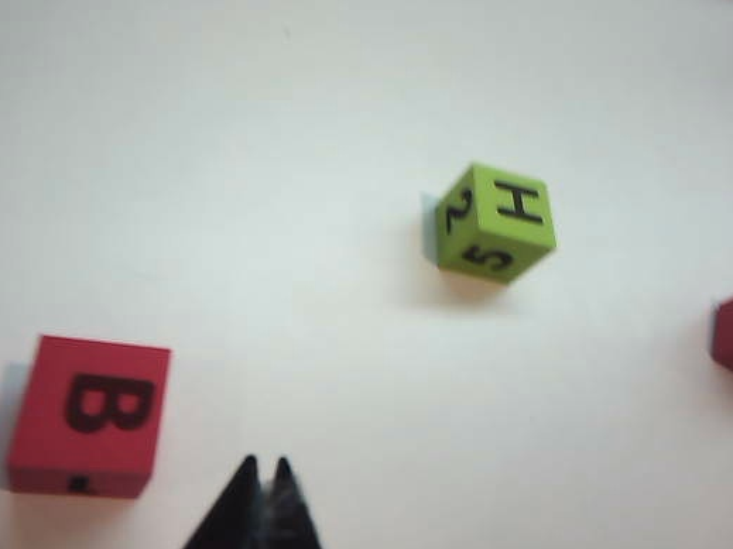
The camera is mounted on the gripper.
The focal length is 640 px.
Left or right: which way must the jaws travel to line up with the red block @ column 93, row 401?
left
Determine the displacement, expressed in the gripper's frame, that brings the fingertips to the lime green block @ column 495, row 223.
right 10 centimeters; down 10 centimeters; forward 26 centimeters
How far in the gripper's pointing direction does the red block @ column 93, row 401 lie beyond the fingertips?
approximately 11 centimeters
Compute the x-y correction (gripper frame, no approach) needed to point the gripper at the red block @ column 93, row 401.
left 8 centimeters; down 10 centimeters
